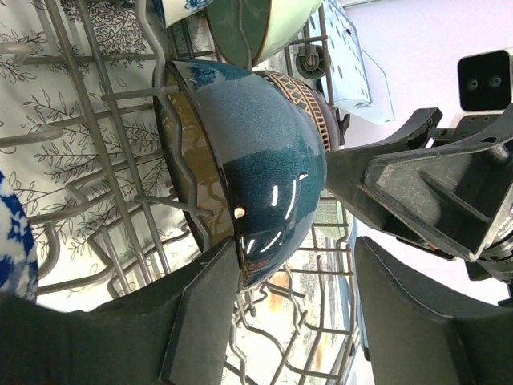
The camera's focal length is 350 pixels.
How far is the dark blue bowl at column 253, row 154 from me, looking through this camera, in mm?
137 mm.
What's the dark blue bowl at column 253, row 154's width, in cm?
6.2 cm.
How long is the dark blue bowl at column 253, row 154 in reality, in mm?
95 mm.
